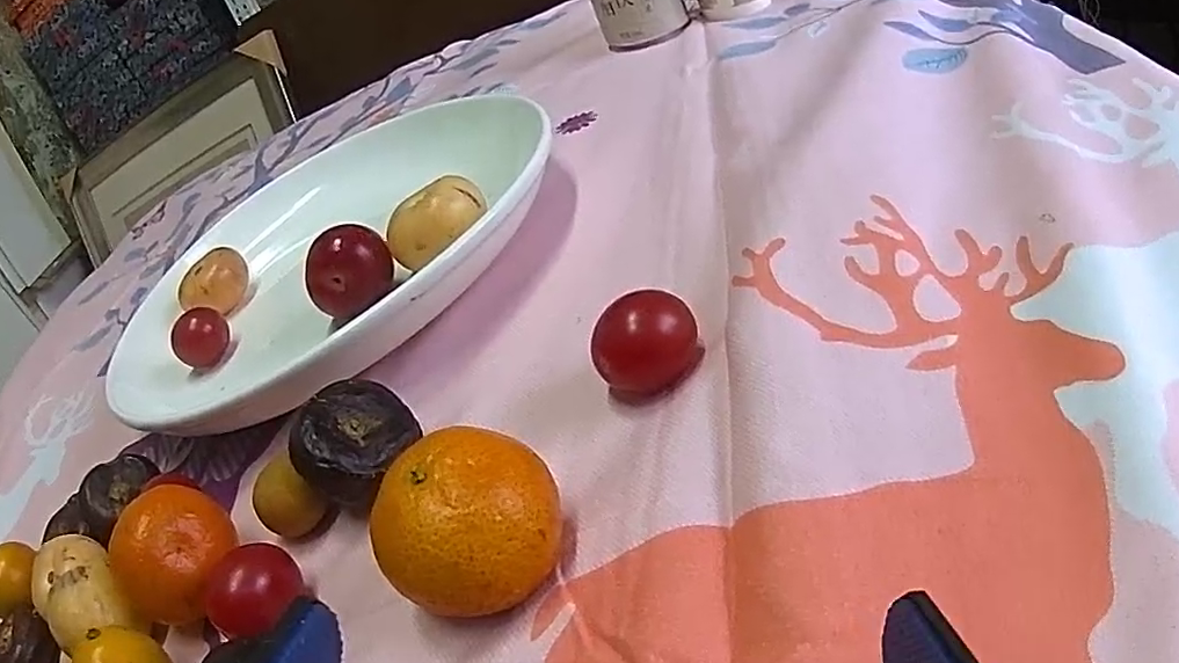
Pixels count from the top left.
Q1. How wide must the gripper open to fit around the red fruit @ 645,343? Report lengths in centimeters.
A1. approx. 3.1 centimeters

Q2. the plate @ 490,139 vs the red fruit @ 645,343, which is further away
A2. the plate

